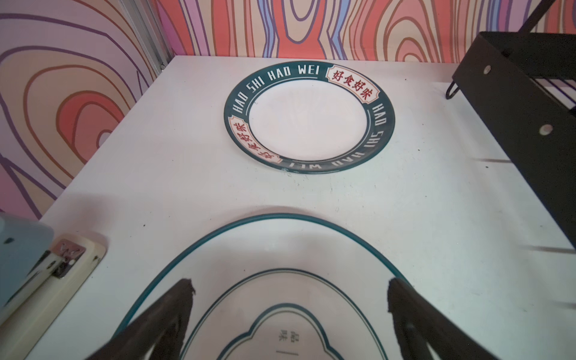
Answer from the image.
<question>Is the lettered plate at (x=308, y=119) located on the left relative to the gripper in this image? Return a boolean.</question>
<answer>False</answer>
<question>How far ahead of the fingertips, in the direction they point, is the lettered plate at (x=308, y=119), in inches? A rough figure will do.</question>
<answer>8 inches</answer>
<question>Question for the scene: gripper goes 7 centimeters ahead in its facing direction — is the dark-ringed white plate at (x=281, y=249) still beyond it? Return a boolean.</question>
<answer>False</answer>
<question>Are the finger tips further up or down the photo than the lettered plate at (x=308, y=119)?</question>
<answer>Down</answer>
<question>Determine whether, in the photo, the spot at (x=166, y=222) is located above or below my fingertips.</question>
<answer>Above</answer>
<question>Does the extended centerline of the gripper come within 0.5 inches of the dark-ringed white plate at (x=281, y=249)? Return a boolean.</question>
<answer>False</answer>
